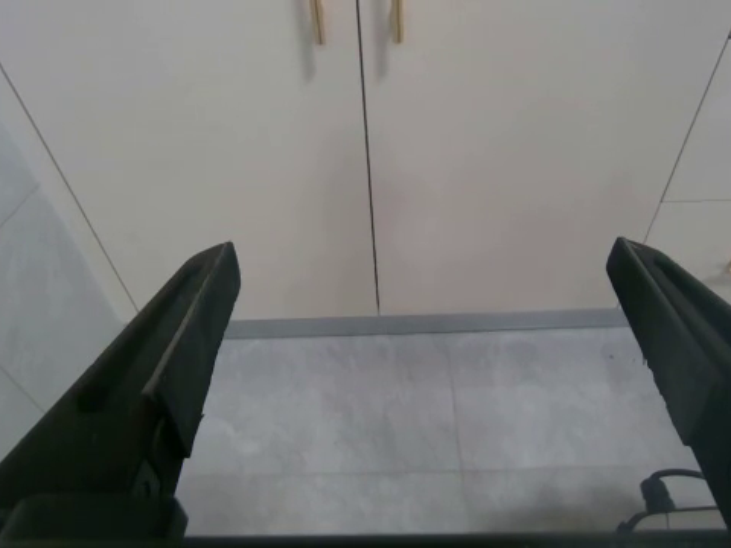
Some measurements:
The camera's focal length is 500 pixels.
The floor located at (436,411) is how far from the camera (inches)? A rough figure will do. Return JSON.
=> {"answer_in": 35}
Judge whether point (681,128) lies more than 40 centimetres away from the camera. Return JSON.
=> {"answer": true}
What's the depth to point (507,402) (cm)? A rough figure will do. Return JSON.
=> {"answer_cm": 89}
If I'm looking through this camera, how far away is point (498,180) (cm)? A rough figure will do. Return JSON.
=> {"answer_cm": 70}
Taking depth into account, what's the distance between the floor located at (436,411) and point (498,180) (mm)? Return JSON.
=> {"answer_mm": 432}
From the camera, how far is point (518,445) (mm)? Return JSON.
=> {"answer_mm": 834}
